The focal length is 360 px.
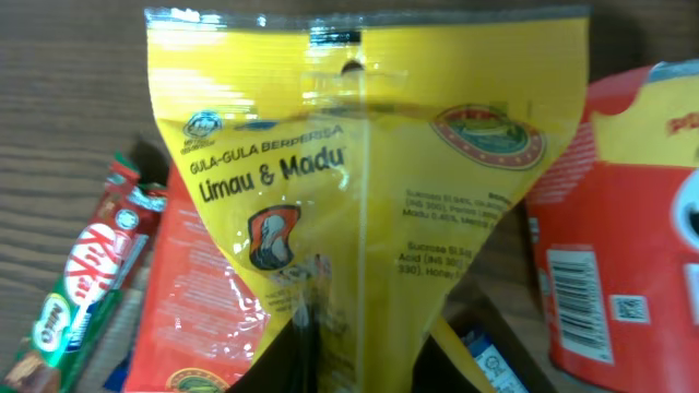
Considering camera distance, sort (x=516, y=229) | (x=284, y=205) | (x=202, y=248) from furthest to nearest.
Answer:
1. (x=516, y=229)
2. (x=202, y=248)
3. (x=284, y=205)

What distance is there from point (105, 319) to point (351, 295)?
176 millimetres

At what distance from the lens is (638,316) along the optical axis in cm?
10.6

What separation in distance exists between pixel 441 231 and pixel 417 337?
21 mm

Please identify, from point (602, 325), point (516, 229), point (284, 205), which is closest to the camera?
point (284, 205)

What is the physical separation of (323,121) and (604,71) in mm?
158

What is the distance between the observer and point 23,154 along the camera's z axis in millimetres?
200

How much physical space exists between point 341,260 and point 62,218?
0.657 feet

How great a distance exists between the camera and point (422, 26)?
0.304ft

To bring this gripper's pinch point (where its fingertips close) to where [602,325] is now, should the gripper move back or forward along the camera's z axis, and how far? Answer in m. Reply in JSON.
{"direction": "forward", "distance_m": 0.019}

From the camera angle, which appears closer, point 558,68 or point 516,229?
point 558,68

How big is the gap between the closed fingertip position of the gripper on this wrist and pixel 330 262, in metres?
0.03

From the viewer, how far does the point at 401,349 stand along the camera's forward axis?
0.07 m

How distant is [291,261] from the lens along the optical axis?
80 mm

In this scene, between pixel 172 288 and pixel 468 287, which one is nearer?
pixel 172 288

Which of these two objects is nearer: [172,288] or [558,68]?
[558,68]

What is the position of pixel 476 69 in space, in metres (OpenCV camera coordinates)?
(0.033, -0.034, 0.093)

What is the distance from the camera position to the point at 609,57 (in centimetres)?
16.9

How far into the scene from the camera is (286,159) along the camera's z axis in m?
0.09

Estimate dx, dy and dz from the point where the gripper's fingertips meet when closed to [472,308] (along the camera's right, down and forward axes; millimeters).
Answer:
(59, 20, 76)

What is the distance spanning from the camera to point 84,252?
0.17 metres

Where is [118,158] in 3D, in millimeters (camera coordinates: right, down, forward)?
(-119, -19, 179)

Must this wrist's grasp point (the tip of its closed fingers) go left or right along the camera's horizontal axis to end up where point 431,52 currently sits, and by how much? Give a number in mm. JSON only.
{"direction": "right", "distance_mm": 22}

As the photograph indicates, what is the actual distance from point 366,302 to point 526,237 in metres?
0.13

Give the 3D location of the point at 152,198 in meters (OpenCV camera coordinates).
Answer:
(-0.099, 0.001, 0.175)

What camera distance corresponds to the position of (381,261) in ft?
0.23

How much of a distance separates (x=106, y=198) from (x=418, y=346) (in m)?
0.17
